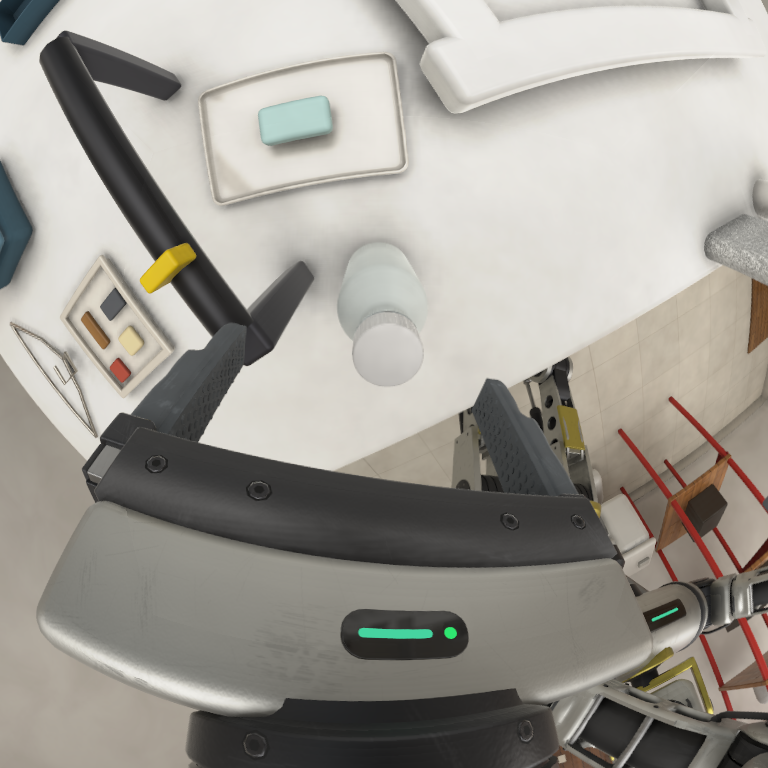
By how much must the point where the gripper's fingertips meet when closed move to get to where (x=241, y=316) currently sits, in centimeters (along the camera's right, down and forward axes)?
(-6.5, -2.8, 0.9)

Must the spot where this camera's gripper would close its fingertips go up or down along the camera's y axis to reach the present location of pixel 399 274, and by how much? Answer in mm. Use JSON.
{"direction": "up", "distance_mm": 60}

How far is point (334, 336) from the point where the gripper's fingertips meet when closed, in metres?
0.203

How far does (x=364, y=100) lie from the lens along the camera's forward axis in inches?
8.81

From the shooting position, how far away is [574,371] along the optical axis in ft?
4.689

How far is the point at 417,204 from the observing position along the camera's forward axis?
28.1 cm

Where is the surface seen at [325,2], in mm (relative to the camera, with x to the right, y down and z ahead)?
(-53, -345, 165)

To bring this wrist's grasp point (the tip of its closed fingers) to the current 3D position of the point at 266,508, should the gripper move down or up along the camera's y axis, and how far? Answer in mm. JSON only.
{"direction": "down", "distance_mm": 27}

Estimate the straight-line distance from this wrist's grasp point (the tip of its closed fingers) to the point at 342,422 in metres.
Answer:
0.261

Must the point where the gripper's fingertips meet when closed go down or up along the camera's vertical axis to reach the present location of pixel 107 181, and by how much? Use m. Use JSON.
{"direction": "up", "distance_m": 0.095}

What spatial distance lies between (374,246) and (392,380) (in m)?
0.155

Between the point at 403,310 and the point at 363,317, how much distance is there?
0.89 inches

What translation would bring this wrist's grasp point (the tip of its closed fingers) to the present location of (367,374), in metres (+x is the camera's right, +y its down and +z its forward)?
(0.000, 0.001, 0.012)

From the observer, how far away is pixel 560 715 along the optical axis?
164 millimetres

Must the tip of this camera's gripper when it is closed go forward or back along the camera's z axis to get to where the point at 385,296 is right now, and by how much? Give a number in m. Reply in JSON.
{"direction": "forward", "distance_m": 0.035}

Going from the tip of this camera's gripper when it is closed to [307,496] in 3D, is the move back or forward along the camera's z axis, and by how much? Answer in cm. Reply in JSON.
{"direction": "back", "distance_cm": 9.4}

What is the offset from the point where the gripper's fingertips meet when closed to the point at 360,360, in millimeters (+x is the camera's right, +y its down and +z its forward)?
(-3, -5, 8)

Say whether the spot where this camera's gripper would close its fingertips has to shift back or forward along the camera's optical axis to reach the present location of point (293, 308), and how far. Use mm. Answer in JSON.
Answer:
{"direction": "forward", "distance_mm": 75}

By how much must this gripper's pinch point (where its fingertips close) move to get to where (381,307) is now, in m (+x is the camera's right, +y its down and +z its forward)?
(0.007, -0.035, 0.027)

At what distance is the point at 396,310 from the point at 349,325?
3.7cm
